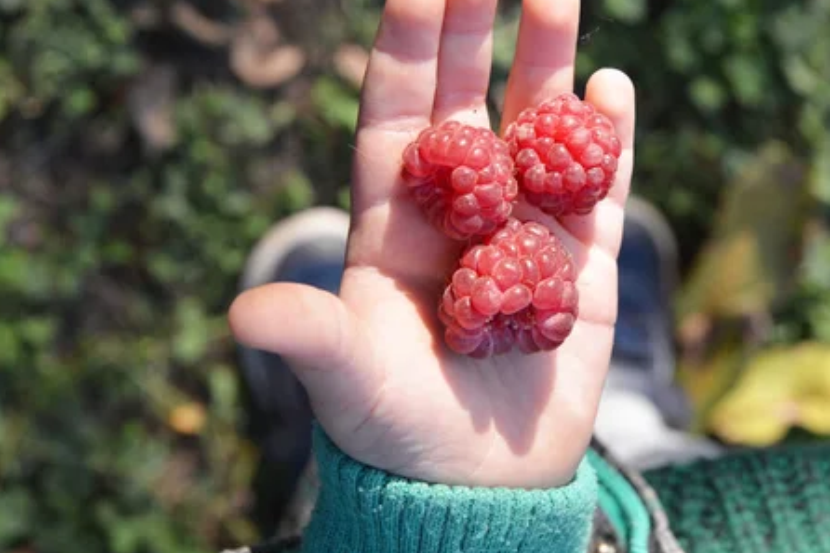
Q1. Judging by the image, how wide do you think the raspberry at (510, 293) is? No need to be exact. Spell it out.
A1. twenty-three millimetres

Q2. Determine the length of the cluster of raspberries. No need to be exact. Spell it out.
A2. forty-five millimetres

Q3. Along the viewing direction, how far away is the cluster of raspberries? No need to be exact. Spell it out.
A3. three hundred seventeen millimetres

